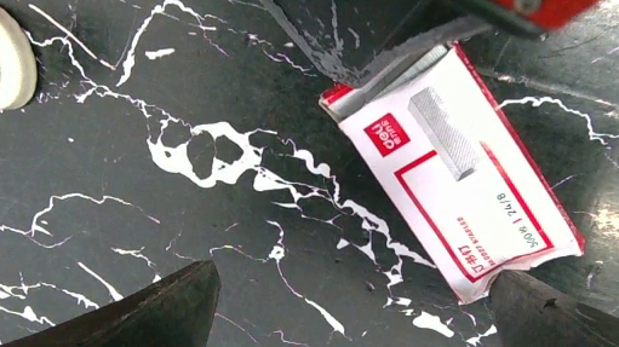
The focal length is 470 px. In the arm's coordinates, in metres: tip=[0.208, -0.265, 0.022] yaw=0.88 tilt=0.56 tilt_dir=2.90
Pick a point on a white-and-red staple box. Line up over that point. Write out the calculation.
White-and-red staple box: pixel (452, 176)
Spot straight below the gripper: (362, 253)
Error right in the picture ≈ 0.029 m
Error up in the picture ≈ 0.033 m
Picture right, in the arm's axes = (cos(yaw), sin(yaw)) = (cos(0.88), sin(0.88)) = (0.637, 0.771)
Picture up, in the arm's axes = (-sin(yaw), cos(yaw)) = (-0.771, 0.637)
Move = error right × picture right + error up × picture up = 0.029 × (0.637, 0.771) + 0.033 × (-0.771, 0.637) = (-0.007, 0.043) m
New position = tip + move = (0.208, -0.265) + (-0.007, 0.043) = (0.201, -0.222) m
Distance to move = √((-0.007)² + 0.043²) = 0.044 m
Already lined up (within 0.02 m)? 0.044 ≥ 0.02, so no
